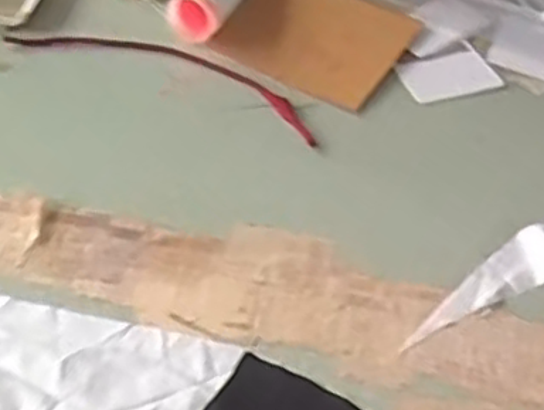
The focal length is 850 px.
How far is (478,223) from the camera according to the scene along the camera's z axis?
0.63 m

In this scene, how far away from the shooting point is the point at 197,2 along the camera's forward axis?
68.9 cm

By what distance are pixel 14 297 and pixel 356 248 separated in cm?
22.9

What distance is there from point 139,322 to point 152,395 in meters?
0.05

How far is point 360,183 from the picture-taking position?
63.3cm

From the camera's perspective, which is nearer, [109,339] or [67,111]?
[109,339]

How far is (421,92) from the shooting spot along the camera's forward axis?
2.290 ft

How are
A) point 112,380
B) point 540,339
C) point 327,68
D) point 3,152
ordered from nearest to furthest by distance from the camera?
point 112,380, point 540,339, point 3,152, point 327,68

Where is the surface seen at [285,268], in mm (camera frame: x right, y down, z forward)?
(9, 42, 566)

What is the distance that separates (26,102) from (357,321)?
30.4cm

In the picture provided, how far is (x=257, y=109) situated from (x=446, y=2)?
0.757 ft

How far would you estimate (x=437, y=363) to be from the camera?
0.53m

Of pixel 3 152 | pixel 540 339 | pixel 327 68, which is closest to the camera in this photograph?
pixel 540 339

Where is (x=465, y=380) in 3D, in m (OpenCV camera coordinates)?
(0.117, 0.107, 0.526)

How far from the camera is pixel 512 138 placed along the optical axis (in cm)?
67.7

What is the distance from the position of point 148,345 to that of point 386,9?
395 mm

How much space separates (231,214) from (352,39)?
0.22m

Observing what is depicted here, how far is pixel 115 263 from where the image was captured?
0.55m

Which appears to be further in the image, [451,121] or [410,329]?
[451,121]

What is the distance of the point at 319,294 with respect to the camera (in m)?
0.56

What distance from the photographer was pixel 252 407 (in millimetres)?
499

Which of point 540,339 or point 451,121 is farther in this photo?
point 451,121

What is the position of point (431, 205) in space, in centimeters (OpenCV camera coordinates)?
(11.7, 0.0, 63.5)
